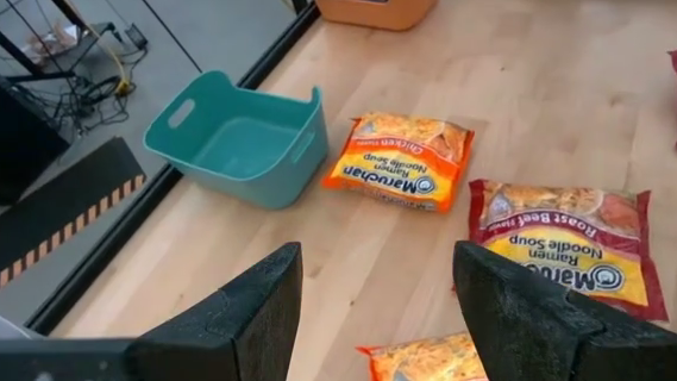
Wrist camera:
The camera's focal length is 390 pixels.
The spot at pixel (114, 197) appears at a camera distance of 182 centimeters.
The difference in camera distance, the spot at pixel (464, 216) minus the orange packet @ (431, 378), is 11 centimeters.
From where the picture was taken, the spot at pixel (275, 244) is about 42 centimeters away.
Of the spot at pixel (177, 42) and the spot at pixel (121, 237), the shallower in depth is the spot at pixel (121, 237).
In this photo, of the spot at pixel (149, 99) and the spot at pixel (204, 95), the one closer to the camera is the spot at pixel (204, 95).
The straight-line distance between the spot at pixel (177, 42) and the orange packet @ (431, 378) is 279 centimeters.
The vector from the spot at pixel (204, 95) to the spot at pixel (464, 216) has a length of 36 centimeters.
